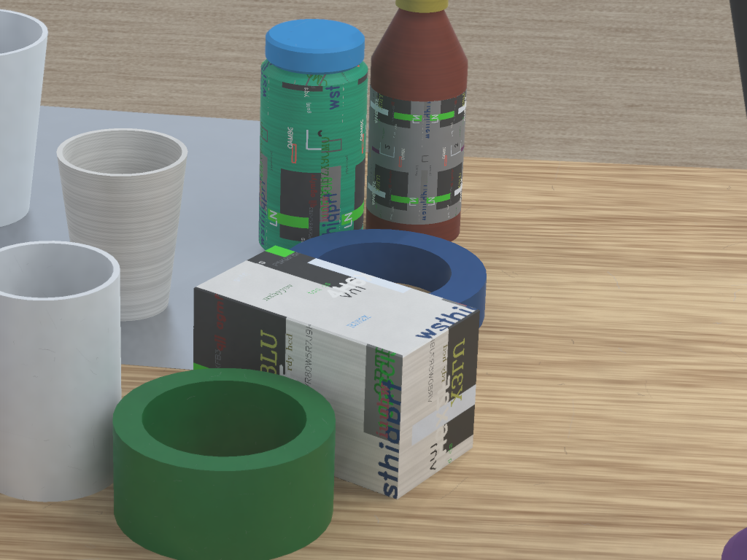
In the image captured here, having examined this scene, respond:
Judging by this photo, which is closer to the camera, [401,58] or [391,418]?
[391,418]

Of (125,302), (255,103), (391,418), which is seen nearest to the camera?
(391,418)

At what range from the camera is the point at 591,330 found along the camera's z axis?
137.4 cm

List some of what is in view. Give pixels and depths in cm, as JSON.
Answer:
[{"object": "jar", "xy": [311, 131], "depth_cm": 139.8}]

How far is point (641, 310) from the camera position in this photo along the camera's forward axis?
4.592ft

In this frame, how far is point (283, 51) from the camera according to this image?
4.552 feet

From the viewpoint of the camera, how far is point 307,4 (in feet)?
15.903

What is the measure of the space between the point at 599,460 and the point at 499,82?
327.2 cm

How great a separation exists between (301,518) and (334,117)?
1.052ft

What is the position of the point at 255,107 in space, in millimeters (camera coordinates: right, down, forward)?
(-202, -295, 4328)

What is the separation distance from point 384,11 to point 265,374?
12.017 feet

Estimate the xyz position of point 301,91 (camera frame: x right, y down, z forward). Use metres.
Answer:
(-0.040, -0.104, 1.389)

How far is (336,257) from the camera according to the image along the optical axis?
1.407m

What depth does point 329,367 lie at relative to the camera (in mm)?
1193

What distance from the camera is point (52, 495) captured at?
1183 mm

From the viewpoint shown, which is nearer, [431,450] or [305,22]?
[431,450]

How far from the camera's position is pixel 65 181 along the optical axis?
134.0cm

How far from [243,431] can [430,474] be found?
92 millimetres
